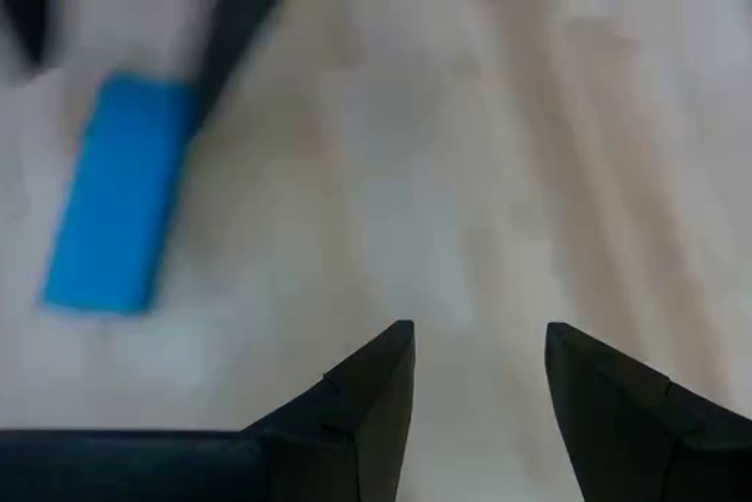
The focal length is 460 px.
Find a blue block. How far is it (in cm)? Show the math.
Position in the image: (105, 262)
Edge pixels: (94, 310), (148, 81)
Size in pixels = √((148 - 94)² + (310 - 81)²) = 235 px
Real size ≈ 7.2 cm
Distance from the camera = focal length · real size / size in pixels = 460 · 7.2 / 235 = 14.1 cm
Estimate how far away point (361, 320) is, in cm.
17.0
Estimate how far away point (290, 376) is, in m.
0.16
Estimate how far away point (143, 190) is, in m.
0.14
